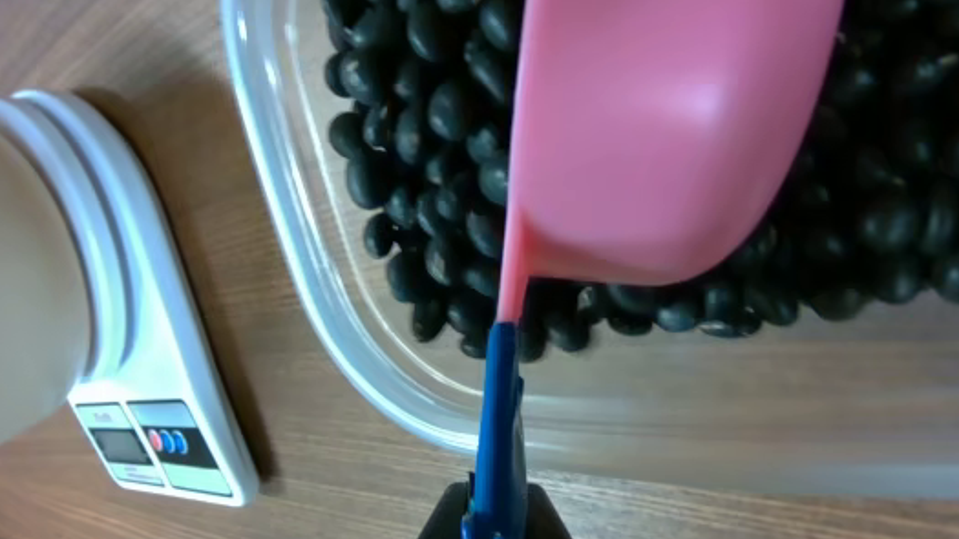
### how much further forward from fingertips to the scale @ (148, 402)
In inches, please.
6.8 in.

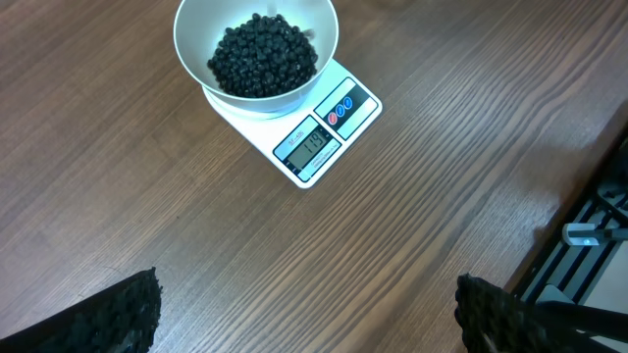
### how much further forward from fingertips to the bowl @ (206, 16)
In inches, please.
12.8 in.

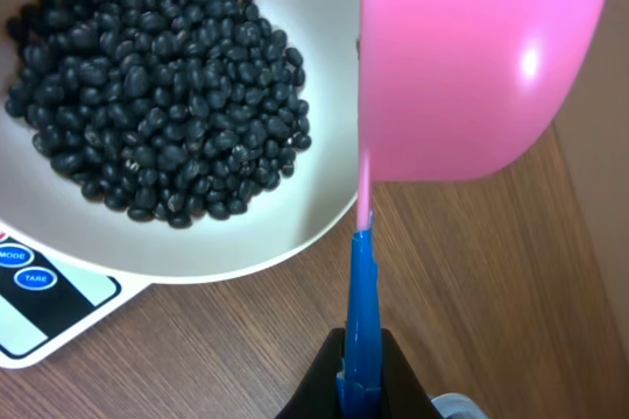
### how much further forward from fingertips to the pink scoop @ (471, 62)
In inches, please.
0.5 in.

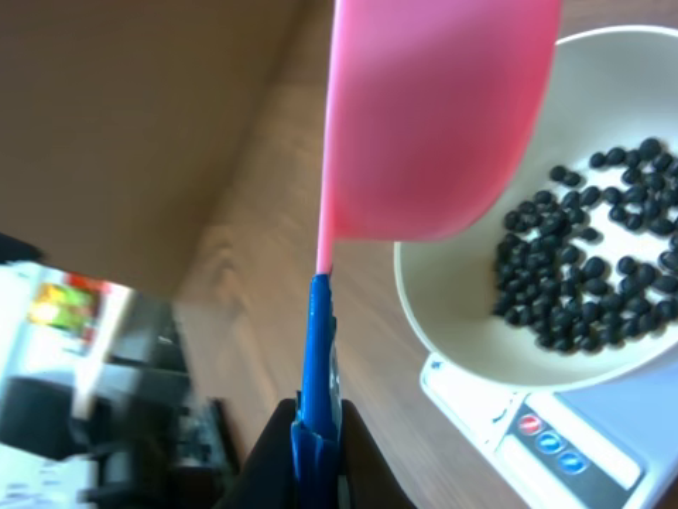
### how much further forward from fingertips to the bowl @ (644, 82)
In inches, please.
5.8 in.

